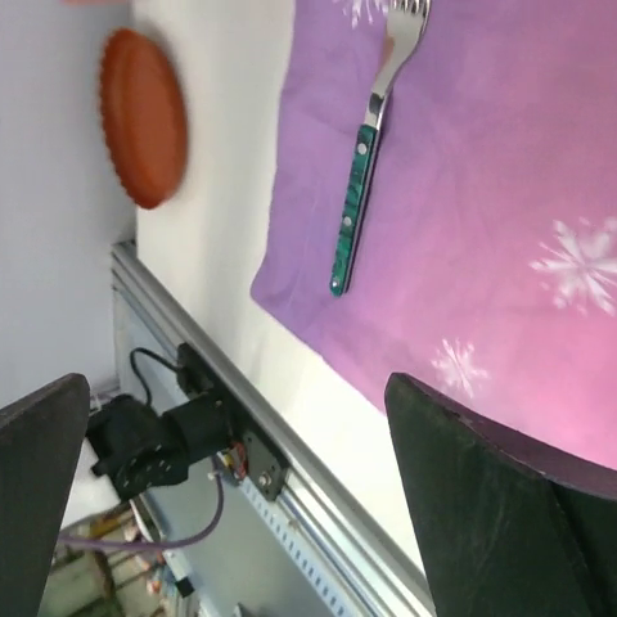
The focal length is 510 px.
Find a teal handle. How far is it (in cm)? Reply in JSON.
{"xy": [368, 135], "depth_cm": 27.9}
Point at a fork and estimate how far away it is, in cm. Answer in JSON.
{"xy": [408, 37], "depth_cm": 24.9}
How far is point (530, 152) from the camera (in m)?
0.216
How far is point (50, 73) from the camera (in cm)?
54.1
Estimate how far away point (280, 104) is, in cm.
33.7
